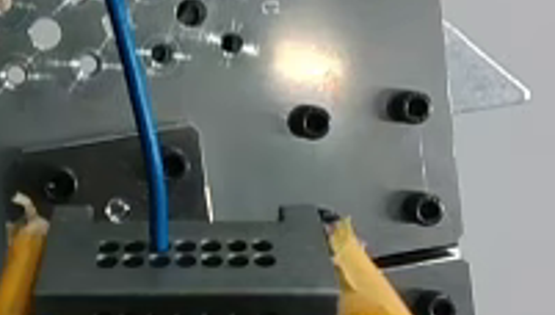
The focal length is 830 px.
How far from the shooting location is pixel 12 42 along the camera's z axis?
214 mm

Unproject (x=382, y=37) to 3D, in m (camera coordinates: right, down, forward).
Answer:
(0.029, -0.034, 0.241)

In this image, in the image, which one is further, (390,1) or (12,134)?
(390,1)

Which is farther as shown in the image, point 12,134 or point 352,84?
point 352,84

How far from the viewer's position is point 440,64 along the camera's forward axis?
0.247m

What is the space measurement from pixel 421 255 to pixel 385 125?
0.041 m

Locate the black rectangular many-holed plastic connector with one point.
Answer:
(186, 277)

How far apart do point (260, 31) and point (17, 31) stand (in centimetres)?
6.7

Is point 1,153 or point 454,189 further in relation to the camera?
point 454,189

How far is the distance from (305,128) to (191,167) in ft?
0.111

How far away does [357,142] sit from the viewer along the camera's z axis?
24.3cm

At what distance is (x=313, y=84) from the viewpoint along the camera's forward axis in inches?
9.35

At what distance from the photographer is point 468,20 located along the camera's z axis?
287 millimetres

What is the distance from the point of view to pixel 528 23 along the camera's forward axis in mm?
294

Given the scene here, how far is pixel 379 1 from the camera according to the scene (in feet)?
0.785

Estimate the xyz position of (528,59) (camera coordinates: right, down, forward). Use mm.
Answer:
(85, -34, 296)

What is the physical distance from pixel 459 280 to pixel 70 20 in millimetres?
136

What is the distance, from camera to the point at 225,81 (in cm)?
23.1
